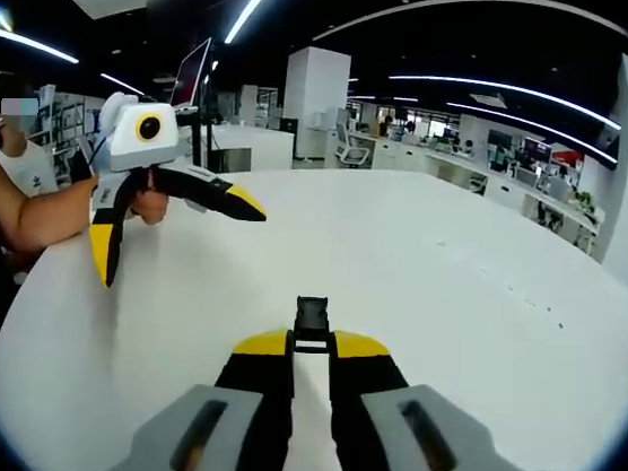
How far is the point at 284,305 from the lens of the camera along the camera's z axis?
0.20m

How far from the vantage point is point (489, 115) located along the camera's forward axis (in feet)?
12.10

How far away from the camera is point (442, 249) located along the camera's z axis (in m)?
0.31

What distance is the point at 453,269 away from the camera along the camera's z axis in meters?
0.27

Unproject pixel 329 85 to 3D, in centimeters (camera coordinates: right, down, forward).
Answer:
(31.1, -302.1, 412.6)

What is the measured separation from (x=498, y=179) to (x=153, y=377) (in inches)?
90.33

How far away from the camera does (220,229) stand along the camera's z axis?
0.31 metres

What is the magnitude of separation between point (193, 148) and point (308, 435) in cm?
98.1

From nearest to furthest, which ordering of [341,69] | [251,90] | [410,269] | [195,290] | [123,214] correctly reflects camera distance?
[123,214] < [195,290] < [410,269] < [341,69] < [251,90]

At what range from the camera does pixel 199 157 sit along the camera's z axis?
853mm

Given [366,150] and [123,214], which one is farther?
[366,150]

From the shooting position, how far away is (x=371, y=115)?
502.1cm

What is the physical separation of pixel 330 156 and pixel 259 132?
1.87 m

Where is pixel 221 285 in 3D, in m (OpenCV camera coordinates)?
(-0.087, 0.047, 0.211)

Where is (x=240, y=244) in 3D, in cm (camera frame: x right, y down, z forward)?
(-9.0, 1.1, 28.1)

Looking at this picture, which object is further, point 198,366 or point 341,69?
point 341,69

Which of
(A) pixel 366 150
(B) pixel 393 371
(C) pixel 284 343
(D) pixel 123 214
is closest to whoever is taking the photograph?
(B) pixel 393 371

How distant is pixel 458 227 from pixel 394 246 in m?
0.19

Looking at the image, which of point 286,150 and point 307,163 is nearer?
point 286,150

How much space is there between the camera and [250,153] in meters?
1.91

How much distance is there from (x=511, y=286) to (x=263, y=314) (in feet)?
1.01

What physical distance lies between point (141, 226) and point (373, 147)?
3.19m

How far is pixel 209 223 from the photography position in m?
0.33
